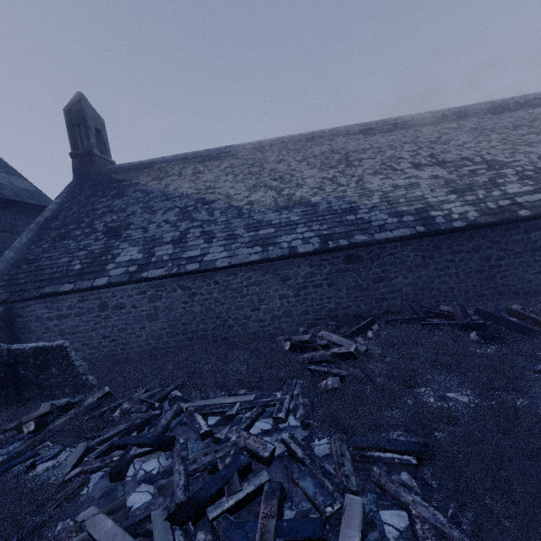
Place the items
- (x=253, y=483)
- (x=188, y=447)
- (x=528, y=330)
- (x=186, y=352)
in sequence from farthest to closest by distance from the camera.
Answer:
1. (x=186, y=352)
2. (x=528, y=330)
3. (x=188, y=447)
4. (x=253, y=483)

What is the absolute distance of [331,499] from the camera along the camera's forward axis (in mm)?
3057

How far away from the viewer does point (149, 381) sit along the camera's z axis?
6.74 metres

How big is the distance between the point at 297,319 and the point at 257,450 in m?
5.14

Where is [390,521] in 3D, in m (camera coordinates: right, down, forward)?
(1.25, 2.59, 2.80)

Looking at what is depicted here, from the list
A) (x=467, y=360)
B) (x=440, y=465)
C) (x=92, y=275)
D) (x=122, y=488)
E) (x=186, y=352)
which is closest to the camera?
(x=440, y=465)

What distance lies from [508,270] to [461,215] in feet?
7.45

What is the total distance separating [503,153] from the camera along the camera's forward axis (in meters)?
11.0

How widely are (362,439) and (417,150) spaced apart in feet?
41.1

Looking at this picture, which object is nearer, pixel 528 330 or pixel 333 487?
pixel 333 487

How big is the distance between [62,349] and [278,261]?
615cm

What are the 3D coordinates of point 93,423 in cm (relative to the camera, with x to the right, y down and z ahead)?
(-354, 305, 541)

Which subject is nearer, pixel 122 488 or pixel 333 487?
pixel 333 487

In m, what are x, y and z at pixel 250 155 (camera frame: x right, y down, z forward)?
(-1.02, -5.93, 13.90)

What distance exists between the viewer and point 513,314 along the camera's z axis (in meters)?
6.64

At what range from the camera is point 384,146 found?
502 inches

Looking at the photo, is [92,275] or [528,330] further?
[92,275]

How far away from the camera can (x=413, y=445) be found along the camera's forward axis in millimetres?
3541

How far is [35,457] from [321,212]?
9.49 meters

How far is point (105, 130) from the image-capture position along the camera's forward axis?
51.2 ft

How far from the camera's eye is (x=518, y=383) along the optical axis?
14.7 ft

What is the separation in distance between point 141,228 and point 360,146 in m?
10.6

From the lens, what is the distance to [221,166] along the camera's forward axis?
13.4 metres
